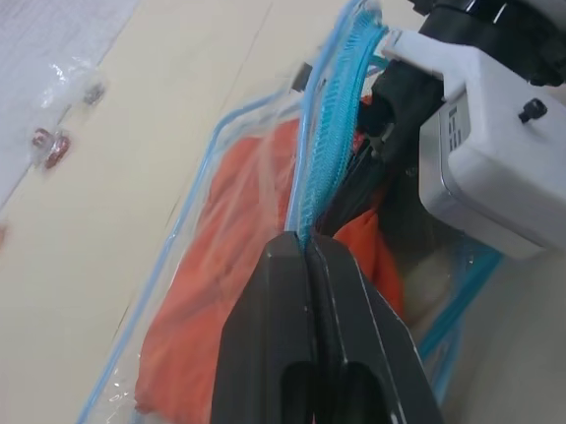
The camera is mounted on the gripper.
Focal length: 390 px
(1) which is deeper the point at [45, 133] or the point at [315, 208]
Solution: the point at [45, 133]
(2) Taking 5.1 centimetres as the threshold, is the point at [318, 145] beyond it from the camera? Reply YES or NO.
Solution: YES
(3) Which one is farther, camera-wise: the point at [31, 143] or the point at [529, 184]?
Solution: the point at [31, 143]
(4) camera distance: the point at [407, 61] less than the point at [471, 157]? Reply YES or NO.
Solution: NO
(5) need distance the point at [529, 184] to the point at [45, 133]
(in centimetres) No need to be exact. Say it as you would aloud.
Solution: fifty-five centimetres
(6) What is the direct line distance between the point at [471, 157] and the point at [31, 143], in centimetres? No need to be exact. Say it as you would aloud.
Solution: fifty-four centimetres
(7) How far from the point at [407, 61] is the point at [318, 145], in centimetres? No need to be exact. Say it as you would aloud.
Solution: five centimetres
